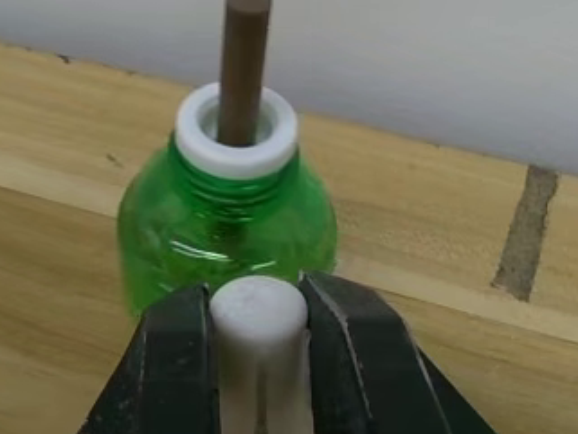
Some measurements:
I'd like the distance from the camera to the white cap at (x=263, y=420).
Relative to the camera, the white cap at (x=263, y=420) sits at a depth of 0.098 m.
am i right that the spot at pixel (x=409, y=420) is further from camera than the spot at pixel (x=33, y=425)
Answer yes or no.
No.
Find the distance between the spot at pixel (x=139, y=391) and the camera.
Along the camera's viewing axis, the spot at pixel (x=139, y=391) is 0.068 m out.
